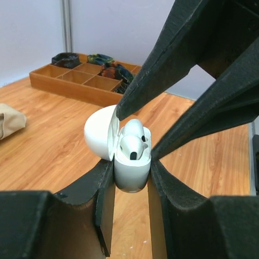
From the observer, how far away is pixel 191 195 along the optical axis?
76mm

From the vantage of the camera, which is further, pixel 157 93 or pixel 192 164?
pixel 192 164

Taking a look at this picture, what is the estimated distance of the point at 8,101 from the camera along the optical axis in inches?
22.64

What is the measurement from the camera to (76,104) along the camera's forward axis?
1.951ft

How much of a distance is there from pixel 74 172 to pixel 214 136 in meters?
0.355

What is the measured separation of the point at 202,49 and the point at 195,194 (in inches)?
4.11

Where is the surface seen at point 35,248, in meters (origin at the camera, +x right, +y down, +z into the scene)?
(-0.016, 0.020, 0.035)

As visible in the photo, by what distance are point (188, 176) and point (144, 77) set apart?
0.337 metres

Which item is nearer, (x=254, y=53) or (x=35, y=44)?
(x=254, y=53)

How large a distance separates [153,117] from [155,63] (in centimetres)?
47.2

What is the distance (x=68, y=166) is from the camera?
40.2 cm

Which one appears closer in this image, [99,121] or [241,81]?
[241,81]

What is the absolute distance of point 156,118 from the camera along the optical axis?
1.884 feet

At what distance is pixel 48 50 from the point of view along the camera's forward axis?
31.82 inches

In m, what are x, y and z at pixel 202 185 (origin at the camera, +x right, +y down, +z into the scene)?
(0.137, 0.105, 0.393)

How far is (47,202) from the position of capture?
3.8cm

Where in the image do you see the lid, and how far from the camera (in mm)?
(100, 134), 108 mm

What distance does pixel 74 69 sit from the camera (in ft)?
2.221

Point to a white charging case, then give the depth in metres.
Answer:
[130,171], 0.109 metres
